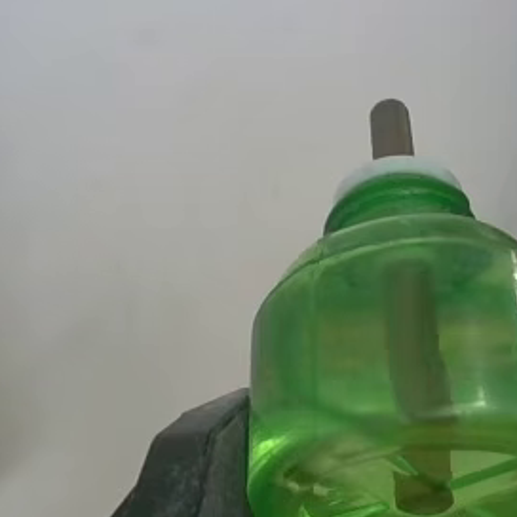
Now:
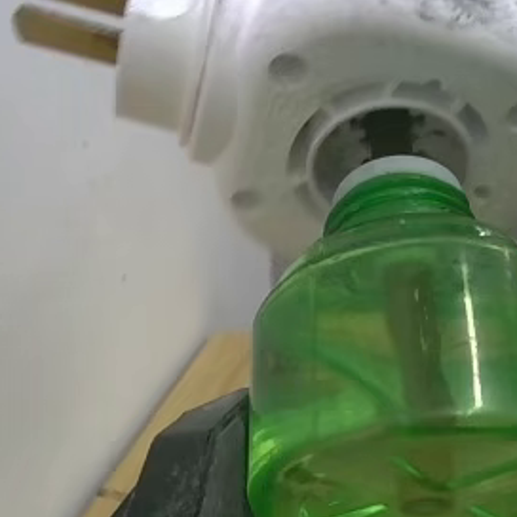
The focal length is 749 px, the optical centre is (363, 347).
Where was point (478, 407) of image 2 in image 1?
moved
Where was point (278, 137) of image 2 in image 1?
moved
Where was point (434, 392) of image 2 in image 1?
moved
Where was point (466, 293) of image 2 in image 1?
moved
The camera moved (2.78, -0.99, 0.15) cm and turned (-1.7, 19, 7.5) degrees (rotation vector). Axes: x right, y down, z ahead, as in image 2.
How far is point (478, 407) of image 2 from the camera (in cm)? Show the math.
In image 1: it moved, so can't triangulate
Estimated depth ≈ 7.6 cm
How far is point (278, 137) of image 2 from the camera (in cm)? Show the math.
In image 1: it moved, so can't triangulate
Estimated depth ≈ 11.0 cm
